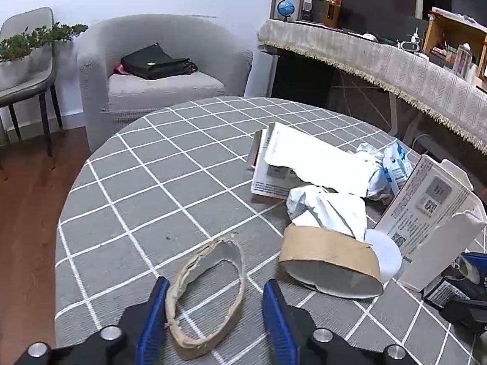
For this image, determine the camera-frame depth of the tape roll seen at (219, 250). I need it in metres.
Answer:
0.134 m.
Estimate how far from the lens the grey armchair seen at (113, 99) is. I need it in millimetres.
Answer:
847 mm.
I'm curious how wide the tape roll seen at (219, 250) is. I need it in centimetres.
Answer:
3.7 cm.
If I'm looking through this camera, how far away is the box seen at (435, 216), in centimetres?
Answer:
12.1 cm.
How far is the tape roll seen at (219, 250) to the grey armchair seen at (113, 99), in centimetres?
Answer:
93.2 cm.
